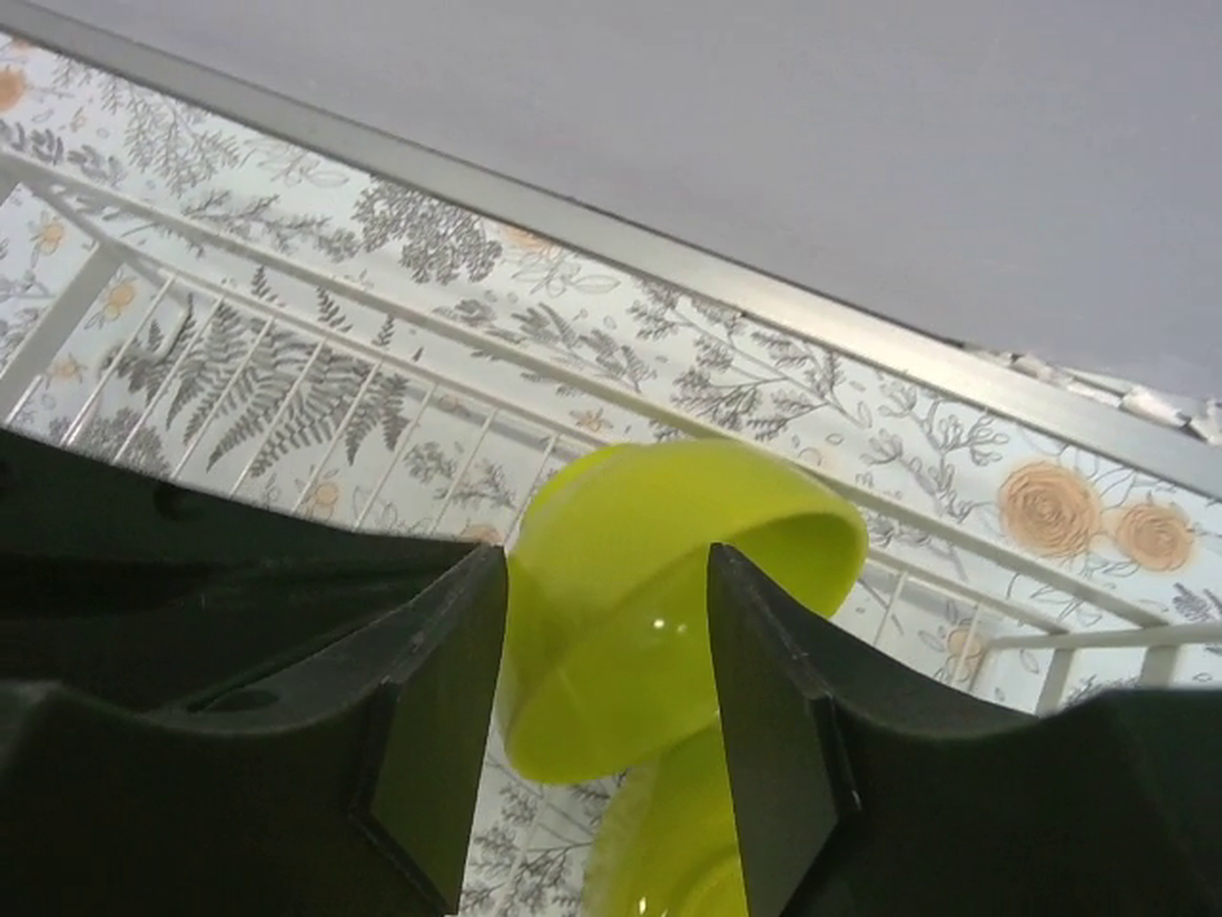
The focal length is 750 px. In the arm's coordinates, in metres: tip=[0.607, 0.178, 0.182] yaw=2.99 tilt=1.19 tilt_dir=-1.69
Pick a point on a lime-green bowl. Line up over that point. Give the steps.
Lime-green bowl: pixel (604, 587)
Where the gripper would land: (608, 570)
Gap right in the picture ≈ 0.000 m
Gap up in the picture ≈ -0.004 m
Picture right, in the arm's axes = (cos(yaw), sin(yaw)) = (cos(2.99), sin(2.99)) = (-0.989, 0.151)
Picture up, in the arm's axes = (-sin(yaw), cos(yaw)) = (-0.151, -0.989)
Move = gap right * picture right + gap up * picture up = 0.000 * (-0.989, 0.151) + (-0.004) * (-0.151, -0.989) = (0.001, 0.004) m
Goal = tip + move = (0.607, 0.178) + (0.001, 0.004) = (0.608, 0.182) m
Distance to move = sqrt(0.001^2 + 0.004^2) = 0.004 m
Lined up to begin with (within 0.02 m)? 0.004 < 0.02, so yes
